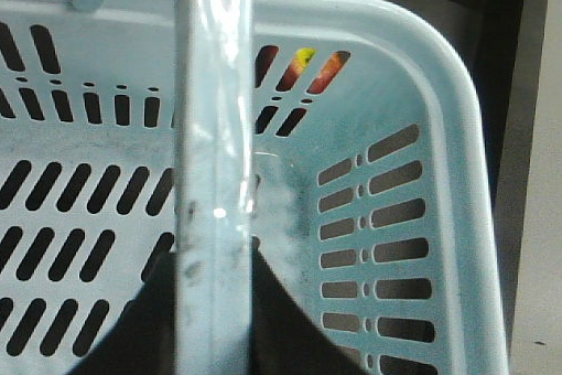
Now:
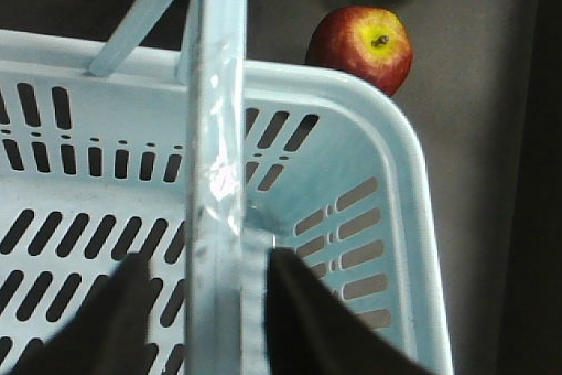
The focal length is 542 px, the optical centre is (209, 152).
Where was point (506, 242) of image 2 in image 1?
hidden
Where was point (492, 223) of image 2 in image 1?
hidden
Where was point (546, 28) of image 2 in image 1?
[483, 55]
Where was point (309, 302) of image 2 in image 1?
on the gripper
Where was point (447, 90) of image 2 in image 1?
hidden
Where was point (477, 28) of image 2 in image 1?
hidden
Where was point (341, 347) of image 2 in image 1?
on the gripper
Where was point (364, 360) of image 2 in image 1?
on the gripper
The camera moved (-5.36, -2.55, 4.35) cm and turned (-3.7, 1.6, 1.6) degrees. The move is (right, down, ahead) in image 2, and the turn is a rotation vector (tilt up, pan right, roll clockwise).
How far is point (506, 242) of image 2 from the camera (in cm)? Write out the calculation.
Same point in image 1: hidden, so can't triangulate
Estimated depth ≈ 42.4 cm
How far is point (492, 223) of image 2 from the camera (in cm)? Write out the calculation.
Same point in image 1: hidden, so can't triangulate
Estimated depth ≈ 43.0 cm
